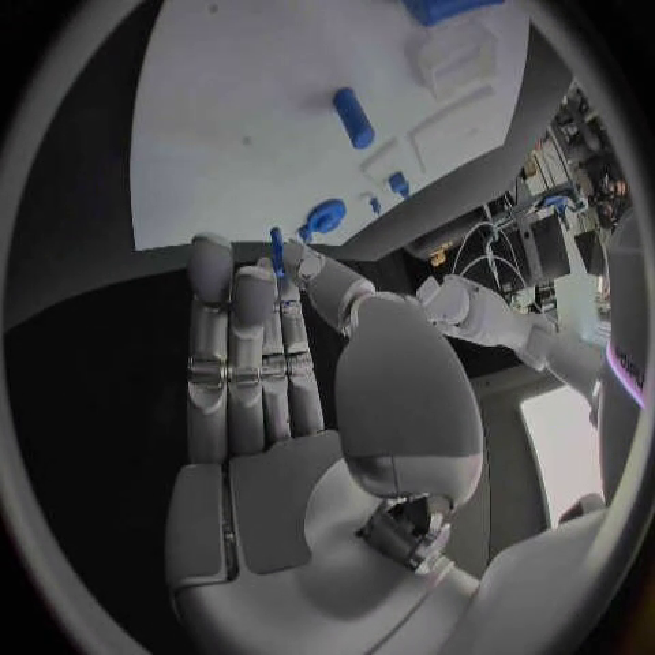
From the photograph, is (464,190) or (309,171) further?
(464,190)

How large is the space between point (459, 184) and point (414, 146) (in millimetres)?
241

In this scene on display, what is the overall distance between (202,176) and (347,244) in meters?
0.386

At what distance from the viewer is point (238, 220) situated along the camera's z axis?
0.621ft

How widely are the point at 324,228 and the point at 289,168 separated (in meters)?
0.118

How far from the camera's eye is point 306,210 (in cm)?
23.6

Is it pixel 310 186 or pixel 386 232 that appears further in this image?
pixel 386 232

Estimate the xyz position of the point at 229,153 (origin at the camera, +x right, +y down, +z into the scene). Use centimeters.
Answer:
(-7.2, -10.8, 10.8)

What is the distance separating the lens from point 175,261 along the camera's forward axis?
19.4cm

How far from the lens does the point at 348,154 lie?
16.2 cm

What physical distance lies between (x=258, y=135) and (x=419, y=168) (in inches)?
9.00

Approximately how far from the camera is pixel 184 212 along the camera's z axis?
0.438ft

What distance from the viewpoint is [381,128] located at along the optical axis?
0.135m

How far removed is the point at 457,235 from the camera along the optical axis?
1102 mm

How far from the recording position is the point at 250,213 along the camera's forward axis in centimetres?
18.9

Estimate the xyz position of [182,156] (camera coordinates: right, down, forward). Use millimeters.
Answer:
(-100, -98, 85)

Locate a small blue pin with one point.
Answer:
[277, 250]

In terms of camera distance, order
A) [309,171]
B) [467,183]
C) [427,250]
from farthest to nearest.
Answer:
[427,250], [467,183], [309,171]
